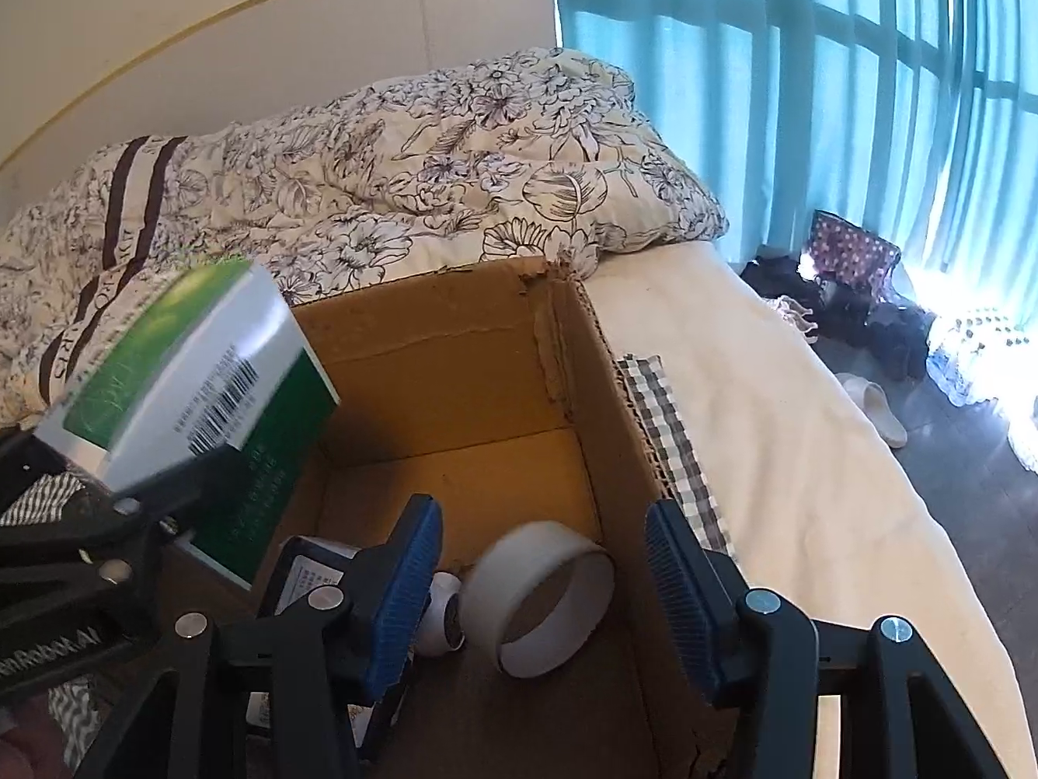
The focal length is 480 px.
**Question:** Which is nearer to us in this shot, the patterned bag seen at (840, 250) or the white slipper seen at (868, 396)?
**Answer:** white slipper

